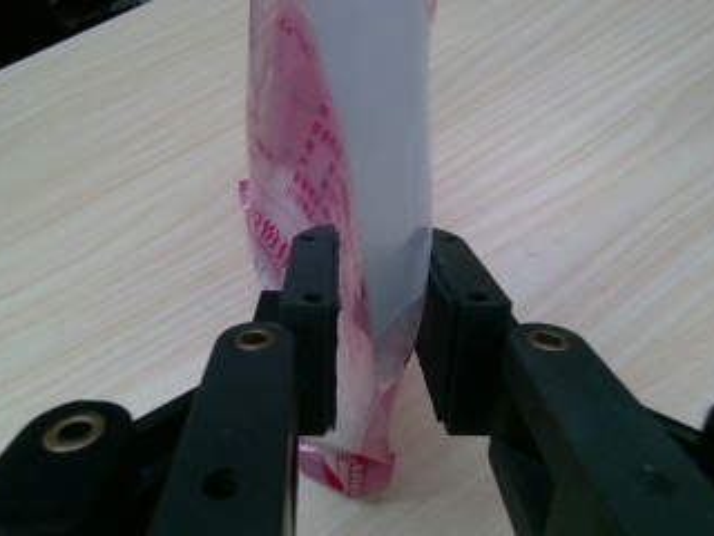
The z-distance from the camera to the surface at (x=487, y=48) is 27.4 centimeters.
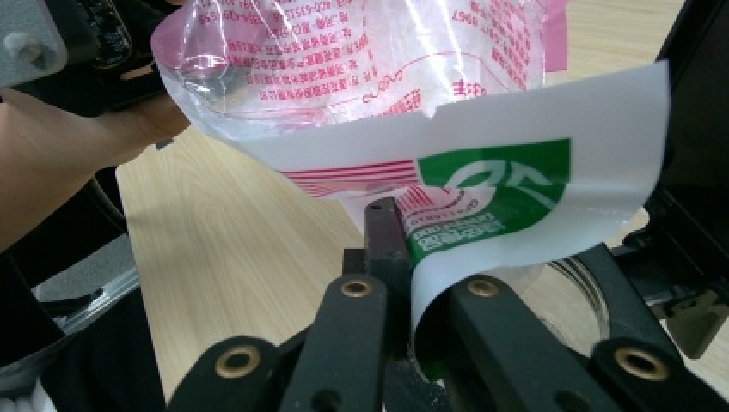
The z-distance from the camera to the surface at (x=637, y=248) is 10.4 centimeters.
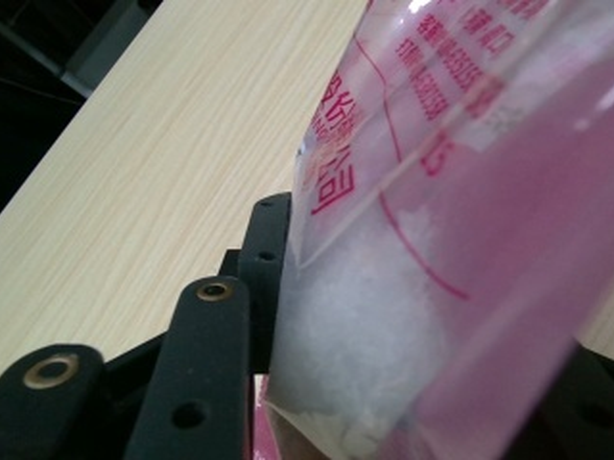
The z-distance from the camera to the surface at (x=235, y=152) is 24.0 centimeters.
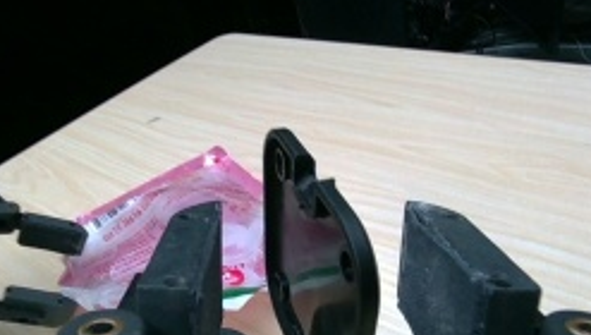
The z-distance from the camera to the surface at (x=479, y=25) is 196.4 centimeters.
